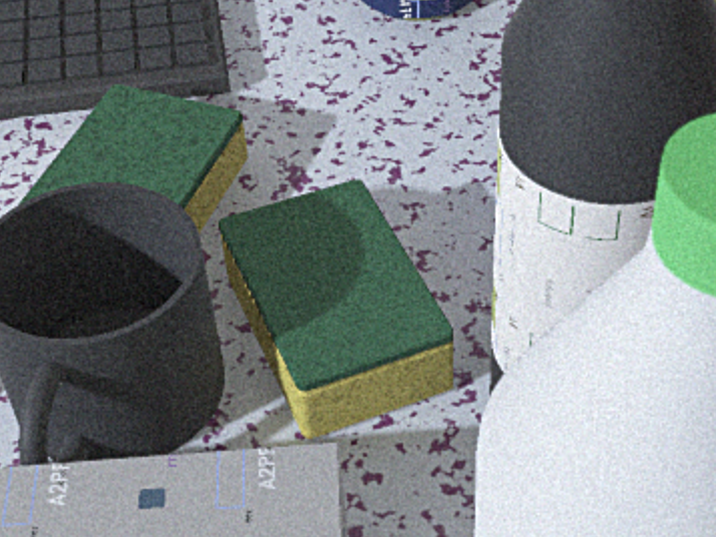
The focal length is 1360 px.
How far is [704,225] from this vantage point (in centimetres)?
21.0

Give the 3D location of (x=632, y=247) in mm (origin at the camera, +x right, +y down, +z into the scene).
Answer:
(94, -7, 461)

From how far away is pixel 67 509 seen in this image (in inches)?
18.92

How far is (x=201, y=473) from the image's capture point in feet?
1.602

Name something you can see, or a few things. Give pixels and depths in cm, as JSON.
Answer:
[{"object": "mug", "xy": [91, 289], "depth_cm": 61.2}]

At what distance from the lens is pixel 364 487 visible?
55.4 centimetres

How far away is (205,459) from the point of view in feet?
1.616

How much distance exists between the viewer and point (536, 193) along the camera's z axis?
458 millimetres

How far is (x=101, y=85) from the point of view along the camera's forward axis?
72.4 centimetres

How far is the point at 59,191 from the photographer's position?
57.1 centimetres
